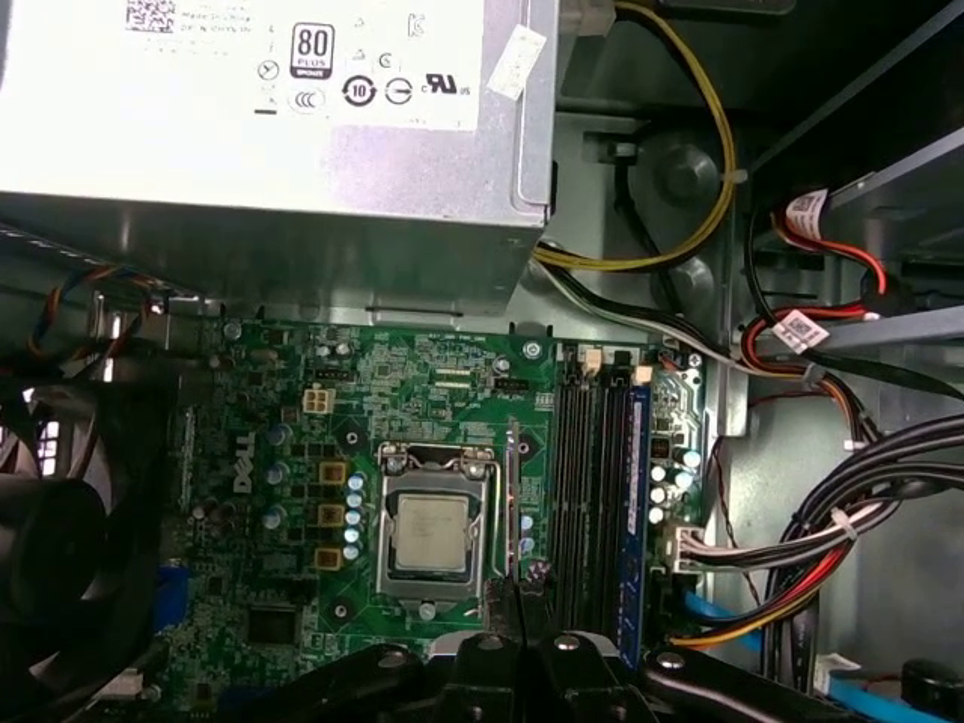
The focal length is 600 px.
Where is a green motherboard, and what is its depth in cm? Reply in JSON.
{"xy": [369, 467], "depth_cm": 26.0}
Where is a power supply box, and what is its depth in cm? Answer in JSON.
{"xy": [273, 151], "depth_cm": 12.3}
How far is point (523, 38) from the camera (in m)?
0.125
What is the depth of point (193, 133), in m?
0.122
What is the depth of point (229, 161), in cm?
12.2
